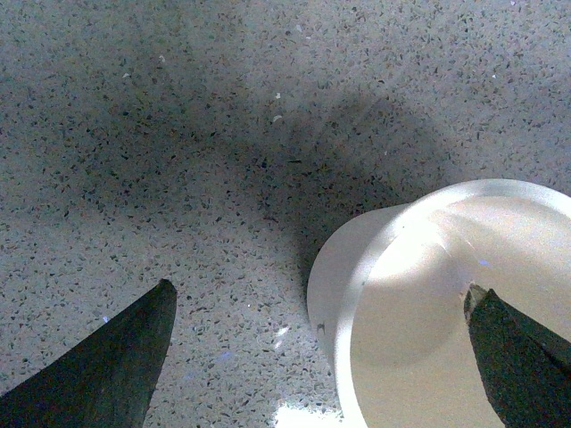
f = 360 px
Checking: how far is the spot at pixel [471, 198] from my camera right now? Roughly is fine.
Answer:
Approximately 10 cm.
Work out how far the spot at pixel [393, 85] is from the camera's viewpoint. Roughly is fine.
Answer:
It's about 19 cm away.
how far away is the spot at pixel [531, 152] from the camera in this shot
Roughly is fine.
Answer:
Close to 19 cm.
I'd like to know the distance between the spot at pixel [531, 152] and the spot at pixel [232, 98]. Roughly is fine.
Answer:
16 cm or so.
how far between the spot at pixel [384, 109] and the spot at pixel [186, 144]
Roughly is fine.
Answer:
The distance is about 10 cm.
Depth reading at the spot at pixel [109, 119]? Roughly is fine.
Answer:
I'd say 17 cm.
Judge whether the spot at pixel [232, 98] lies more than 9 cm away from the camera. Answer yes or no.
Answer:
Yes
